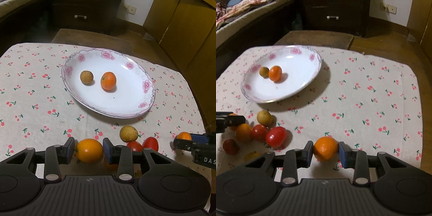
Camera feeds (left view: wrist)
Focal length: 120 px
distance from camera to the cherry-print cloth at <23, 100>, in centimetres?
It's about 20.1 cm away.
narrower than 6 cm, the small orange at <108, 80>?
Yes.
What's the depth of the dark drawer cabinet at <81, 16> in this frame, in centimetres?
About 76.5 cm.
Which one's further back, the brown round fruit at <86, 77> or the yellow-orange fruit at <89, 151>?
The brown round fruit sits farther back.
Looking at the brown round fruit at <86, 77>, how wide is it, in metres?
Around 0.025 m across.
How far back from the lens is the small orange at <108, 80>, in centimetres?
Somewhere near 21.9 cm.
